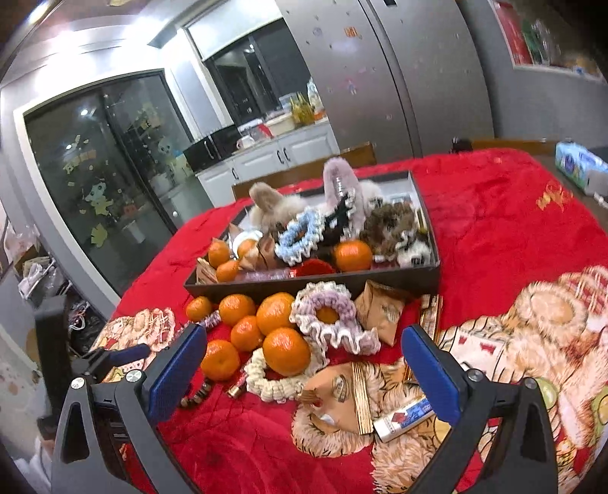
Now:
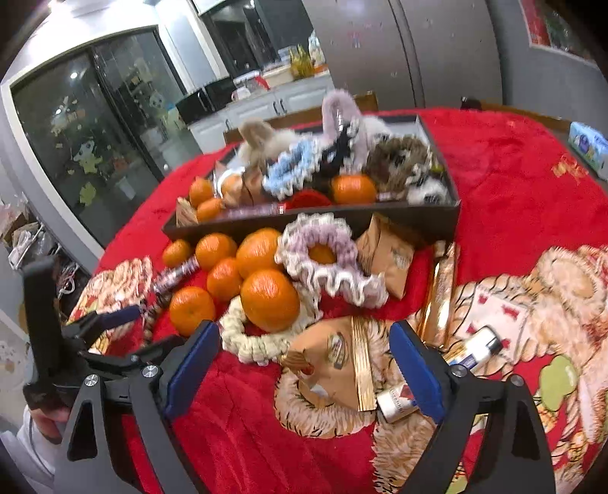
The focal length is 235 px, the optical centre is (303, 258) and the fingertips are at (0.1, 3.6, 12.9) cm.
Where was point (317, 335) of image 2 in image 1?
[324, 377]
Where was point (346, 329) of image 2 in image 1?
[347, 372]
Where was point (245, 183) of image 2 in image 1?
[260, 250]
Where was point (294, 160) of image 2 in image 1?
[301, 228]
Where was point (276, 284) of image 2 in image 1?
[291, 339]
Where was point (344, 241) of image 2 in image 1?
[344, 303]
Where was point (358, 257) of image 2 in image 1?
[356, 315]
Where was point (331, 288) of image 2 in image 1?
[334, 342]
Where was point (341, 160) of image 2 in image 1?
[341, 229]
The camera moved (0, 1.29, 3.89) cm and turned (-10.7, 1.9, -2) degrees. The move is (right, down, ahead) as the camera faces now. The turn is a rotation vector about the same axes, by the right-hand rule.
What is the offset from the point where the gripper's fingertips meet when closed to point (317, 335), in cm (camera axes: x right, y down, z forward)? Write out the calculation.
Same point in image 1: (324, 377)
Lens distortion: small
Corrected for the turn = (324, 377) rotated by (10.7, -1.9, 2) degrees = (312, 326)
Disparity in y = 326 - 335 = -9 px, too small to triangulate
Estimated depth ≈ 10.9 cm
Right of the camera = (x - centre x) × depth / focal length = (317 - 303) × 10.9 / 235 = 0.6 cm
Down from the camera = (y - centre y) × depth / focal length = (335 - 258) × 10.9 / 235 = 3.6 cm
Offset = (right, down, depth) - fingertips = (0.6, 3.6, 10.9) - (0.1, 3.6, 12.9) = (0.5, 0.0, -2.0) cm
Would the fingertips close on that exact spot? yes
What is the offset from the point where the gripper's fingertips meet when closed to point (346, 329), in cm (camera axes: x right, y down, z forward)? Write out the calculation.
Same point in image 1: (347, 372)
Lens distortion: too large to triangulate
Estimated depth ≈ 12.8 cm
Right of the camera ≈ 2.4 cm
Down from the camera ≈ 4.1 cm
Offset = (right, down, depth) - fingertips = (2.4, 4.1, 12.8) - (0.1, 3.6, 12.9) = (2.3, 0.5, -0.1) cm
Would the fingertips close on that exact spot? maybe
